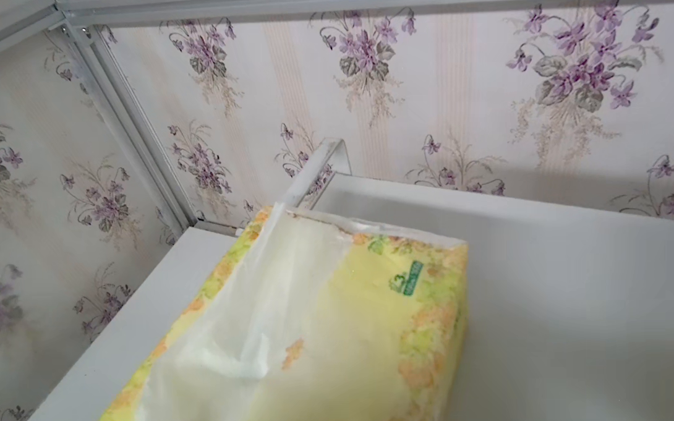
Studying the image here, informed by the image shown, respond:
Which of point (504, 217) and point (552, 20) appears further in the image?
point (552, 20)

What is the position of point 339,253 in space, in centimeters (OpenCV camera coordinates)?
(0.1, 1.6, 15.8)

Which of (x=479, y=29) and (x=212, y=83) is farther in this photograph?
(x=212, y=83)

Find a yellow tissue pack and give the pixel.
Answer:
[345,326]

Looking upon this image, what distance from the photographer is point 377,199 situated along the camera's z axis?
9.73 inches

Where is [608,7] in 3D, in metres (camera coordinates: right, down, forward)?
(0.237, -0.165, 0.375)

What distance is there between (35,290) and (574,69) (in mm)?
765

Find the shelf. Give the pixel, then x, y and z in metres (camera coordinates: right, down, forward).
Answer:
[602,326], at (0.107, 0.044, 0.166)

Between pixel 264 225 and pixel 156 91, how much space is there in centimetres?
57.4

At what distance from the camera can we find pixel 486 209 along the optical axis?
0.737ft

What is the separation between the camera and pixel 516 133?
479 millimetres

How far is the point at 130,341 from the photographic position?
63.6 cm

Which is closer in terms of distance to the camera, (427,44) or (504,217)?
(504,217)

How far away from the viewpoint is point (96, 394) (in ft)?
1.902

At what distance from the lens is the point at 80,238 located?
680 millimetres

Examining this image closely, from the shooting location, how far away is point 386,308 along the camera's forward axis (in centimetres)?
14.0

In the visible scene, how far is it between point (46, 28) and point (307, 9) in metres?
0.390

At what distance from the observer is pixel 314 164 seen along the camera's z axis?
240 mm

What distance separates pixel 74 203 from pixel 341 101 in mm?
459
